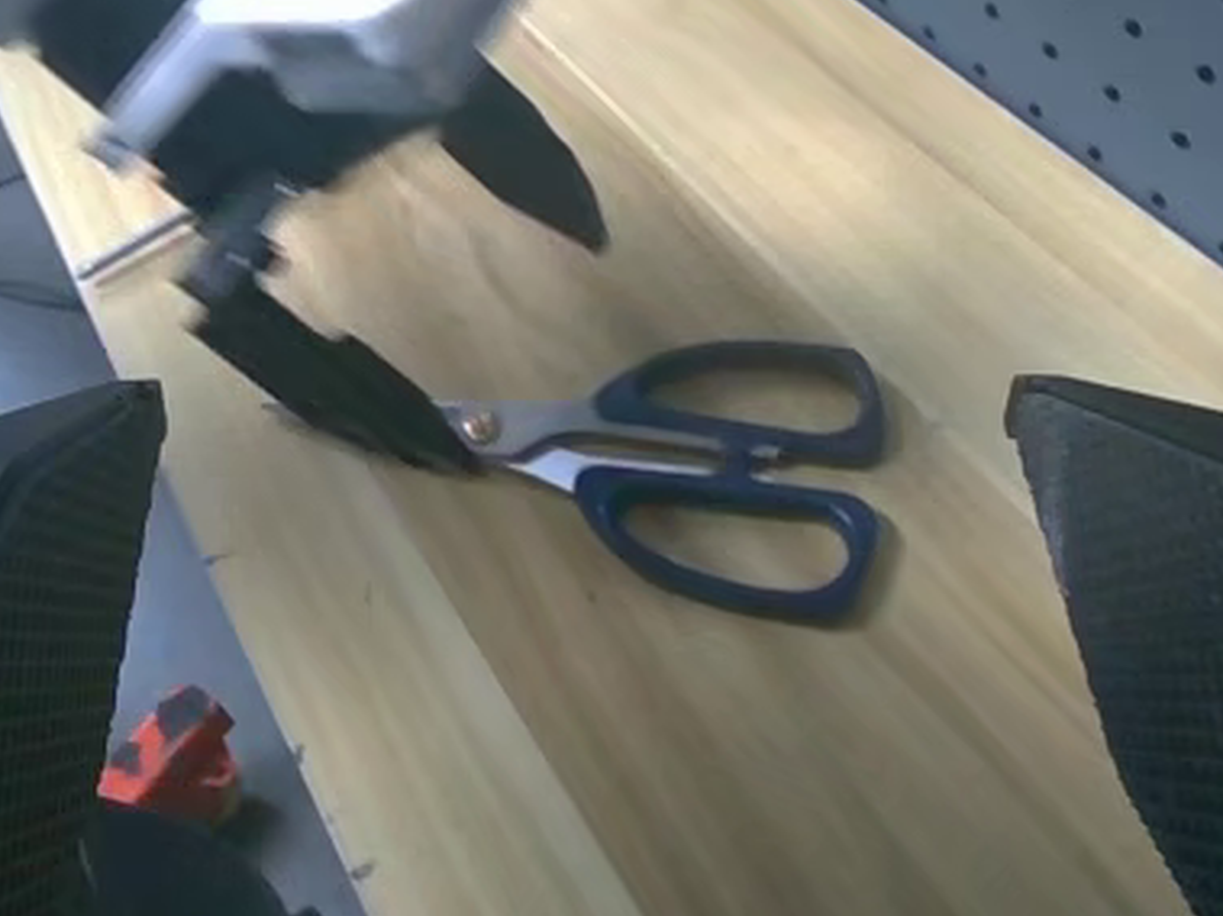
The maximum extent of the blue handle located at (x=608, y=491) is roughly 7.2 centimetres.
